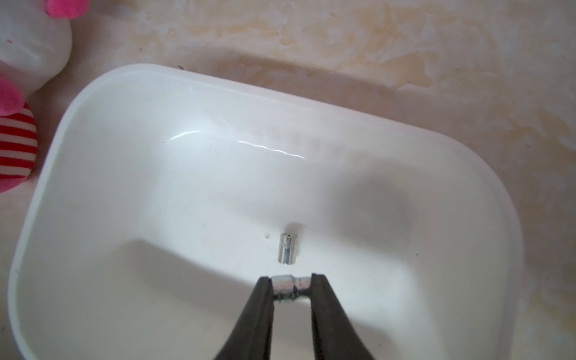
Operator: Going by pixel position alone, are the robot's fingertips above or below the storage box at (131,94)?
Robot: Below
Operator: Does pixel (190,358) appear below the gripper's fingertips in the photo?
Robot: Yes
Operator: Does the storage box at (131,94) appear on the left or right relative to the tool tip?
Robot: Left
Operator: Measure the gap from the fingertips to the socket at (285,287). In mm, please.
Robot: Roughly 6 millimetres
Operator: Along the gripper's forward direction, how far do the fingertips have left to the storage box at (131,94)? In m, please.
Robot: Roughly 0.079 metres
